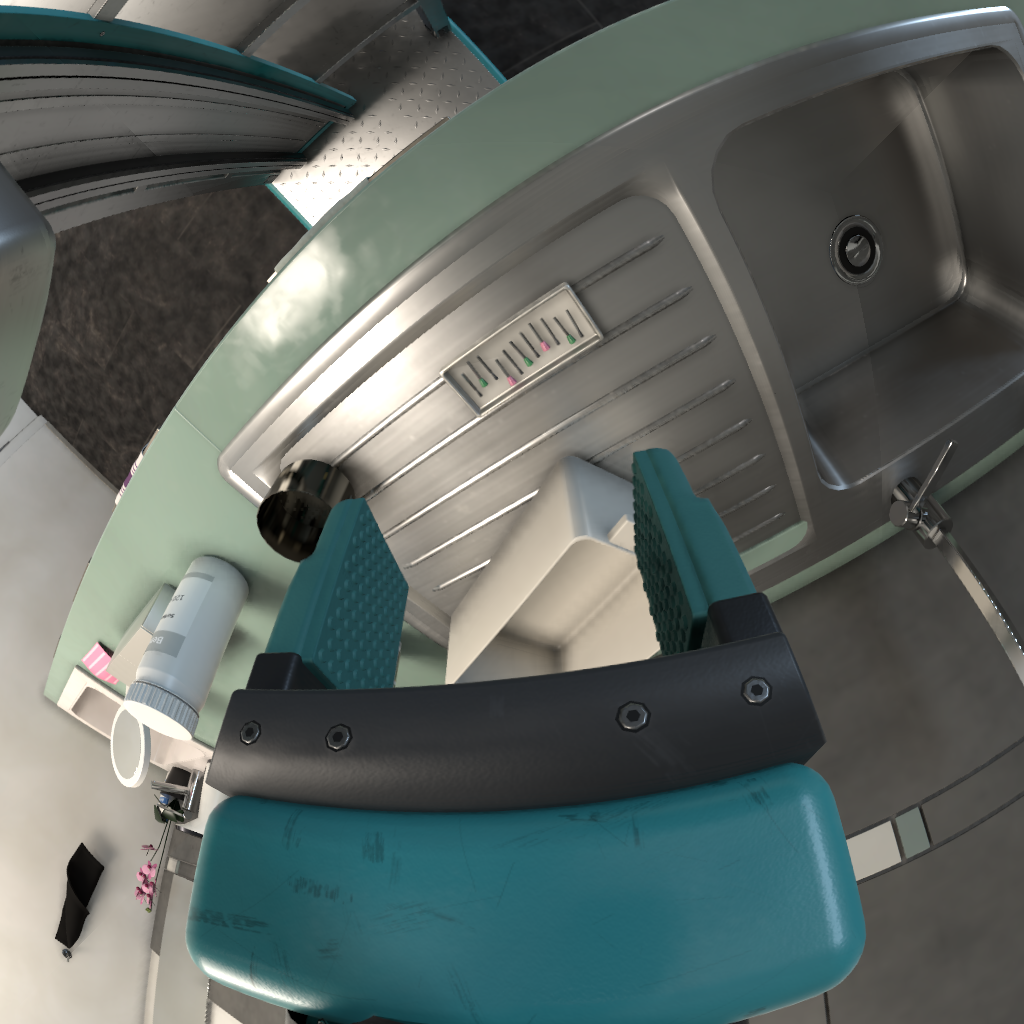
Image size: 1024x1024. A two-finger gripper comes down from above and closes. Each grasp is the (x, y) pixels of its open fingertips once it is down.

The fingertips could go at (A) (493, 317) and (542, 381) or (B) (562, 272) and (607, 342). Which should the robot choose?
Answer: A

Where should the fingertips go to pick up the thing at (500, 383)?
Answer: [[490, 312], [547, 385]]

